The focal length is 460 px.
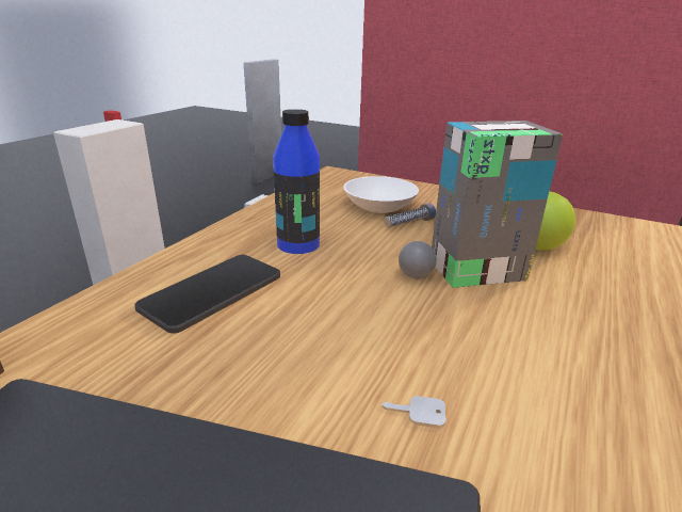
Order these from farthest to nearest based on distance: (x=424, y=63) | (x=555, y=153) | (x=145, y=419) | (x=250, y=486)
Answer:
1. (x=424, y=63)
2. (x=555, y=153)
3. (x=145, y=419)
4. (x=250, y=486)

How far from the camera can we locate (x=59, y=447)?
0.299 meters

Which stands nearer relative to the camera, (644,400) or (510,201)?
(644,400)

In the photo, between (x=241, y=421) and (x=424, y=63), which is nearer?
(x=241, y=421)

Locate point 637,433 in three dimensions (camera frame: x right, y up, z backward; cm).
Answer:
(21.6, -12.9, -33.5)

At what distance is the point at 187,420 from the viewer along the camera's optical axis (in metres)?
0.321

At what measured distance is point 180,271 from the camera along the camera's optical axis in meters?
0.531

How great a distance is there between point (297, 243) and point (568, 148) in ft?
1.960

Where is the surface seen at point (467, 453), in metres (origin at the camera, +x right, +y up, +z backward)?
(0.087, -0.136, -0.316)

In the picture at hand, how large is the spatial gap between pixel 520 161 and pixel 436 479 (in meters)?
0.312

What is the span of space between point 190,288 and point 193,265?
2.70 inches

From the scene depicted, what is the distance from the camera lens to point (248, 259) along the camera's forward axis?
21.35 inches

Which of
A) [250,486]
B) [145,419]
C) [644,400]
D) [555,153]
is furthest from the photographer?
[555,153]

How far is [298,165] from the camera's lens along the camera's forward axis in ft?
1.722

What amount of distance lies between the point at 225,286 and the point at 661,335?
434mm

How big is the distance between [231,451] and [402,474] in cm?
11.0

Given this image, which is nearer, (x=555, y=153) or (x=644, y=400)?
(x=644, y=400)

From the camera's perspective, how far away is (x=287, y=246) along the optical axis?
57.4 centimetres

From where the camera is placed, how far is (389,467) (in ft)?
0.954

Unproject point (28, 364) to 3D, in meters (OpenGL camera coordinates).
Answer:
(-0.262, -0.091, -0.386)

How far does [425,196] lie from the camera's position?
772mm

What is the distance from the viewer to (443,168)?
1.665ft

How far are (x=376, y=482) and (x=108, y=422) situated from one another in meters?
0.187
